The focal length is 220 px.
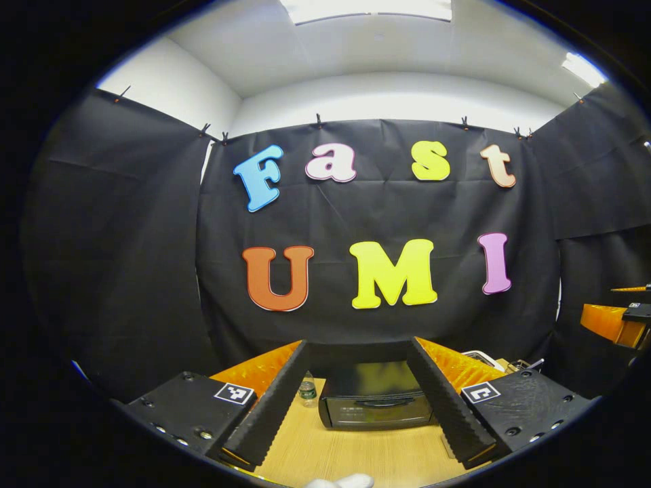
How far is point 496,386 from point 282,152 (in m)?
1.057

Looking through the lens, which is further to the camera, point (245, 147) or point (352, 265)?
point (245, 147)

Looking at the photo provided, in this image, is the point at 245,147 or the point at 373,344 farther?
the point at 245,147

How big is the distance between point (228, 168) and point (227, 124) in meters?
0.710

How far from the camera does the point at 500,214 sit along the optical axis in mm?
697

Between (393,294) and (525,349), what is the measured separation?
2.523 ft

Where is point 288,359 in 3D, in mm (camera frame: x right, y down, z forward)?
(-26, 81, 117)

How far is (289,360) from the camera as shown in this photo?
0.115 m

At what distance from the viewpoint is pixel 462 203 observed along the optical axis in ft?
2.487

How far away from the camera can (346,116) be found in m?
0.983

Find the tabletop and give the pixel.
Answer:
(350,454)

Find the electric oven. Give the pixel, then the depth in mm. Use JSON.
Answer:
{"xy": [373, 403], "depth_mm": 331}

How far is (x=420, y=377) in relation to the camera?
100 mm

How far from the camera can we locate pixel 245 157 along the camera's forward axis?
934 millimetres

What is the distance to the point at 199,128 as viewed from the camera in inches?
35.95

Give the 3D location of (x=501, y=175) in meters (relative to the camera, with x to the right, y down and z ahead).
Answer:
(0.791, -0.373, 0.707)

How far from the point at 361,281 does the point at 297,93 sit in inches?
60.55

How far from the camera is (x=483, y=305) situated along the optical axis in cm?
67.9
